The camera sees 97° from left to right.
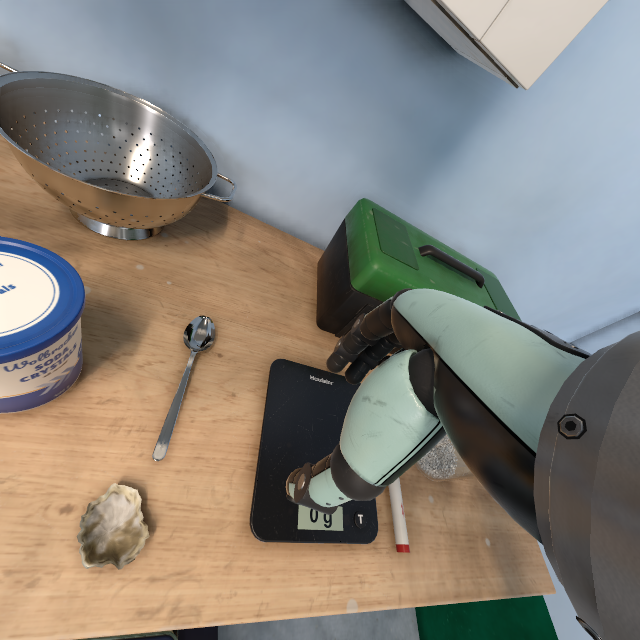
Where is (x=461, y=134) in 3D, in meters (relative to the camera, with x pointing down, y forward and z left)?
(-0.326, 0.495, -0.248)

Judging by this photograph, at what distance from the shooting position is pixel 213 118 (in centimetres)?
47.9

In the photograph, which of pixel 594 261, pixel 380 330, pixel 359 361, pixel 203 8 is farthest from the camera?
pixel 594 261

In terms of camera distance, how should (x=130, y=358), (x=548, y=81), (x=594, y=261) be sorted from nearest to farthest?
(x=130, y=358), (x=548, y=81), (x=594, y=261)

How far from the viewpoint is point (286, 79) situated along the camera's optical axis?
43.9 centimetres

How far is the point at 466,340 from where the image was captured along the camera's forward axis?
75 millimetres

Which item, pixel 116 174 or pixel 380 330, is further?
pixel 116 174

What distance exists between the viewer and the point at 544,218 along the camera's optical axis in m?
0.62

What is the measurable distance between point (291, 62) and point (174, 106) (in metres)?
0.20

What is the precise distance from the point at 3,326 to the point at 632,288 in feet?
4.06

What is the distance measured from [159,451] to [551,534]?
348 mm

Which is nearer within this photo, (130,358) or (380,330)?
(380,330)

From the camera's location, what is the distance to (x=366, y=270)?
415 mm

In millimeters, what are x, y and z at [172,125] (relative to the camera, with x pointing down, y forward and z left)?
(-310, 450, 235)

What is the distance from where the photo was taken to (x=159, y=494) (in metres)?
0.28

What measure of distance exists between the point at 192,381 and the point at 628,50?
2.538 ft

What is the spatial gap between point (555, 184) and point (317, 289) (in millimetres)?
517

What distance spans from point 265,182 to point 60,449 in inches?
20.22

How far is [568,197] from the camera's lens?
582 millimetres

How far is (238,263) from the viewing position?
51.7 centimetres

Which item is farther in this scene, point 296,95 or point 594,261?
point 594,261

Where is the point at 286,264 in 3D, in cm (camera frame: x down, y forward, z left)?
(-11.5, 58.4, 6.9)

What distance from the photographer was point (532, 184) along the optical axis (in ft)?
1.84
